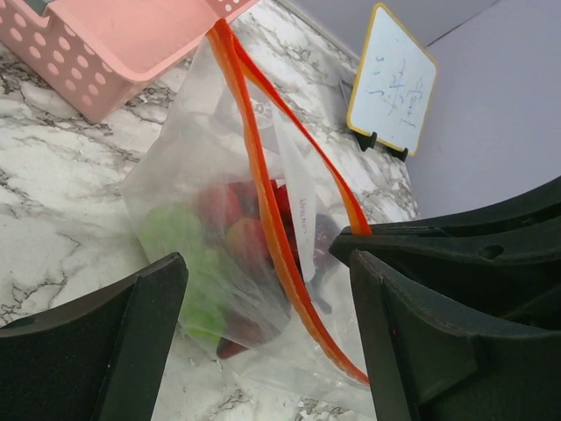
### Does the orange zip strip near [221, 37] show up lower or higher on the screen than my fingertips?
Higher.

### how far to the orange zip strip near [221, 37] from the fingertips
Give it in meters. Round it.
0.09m.

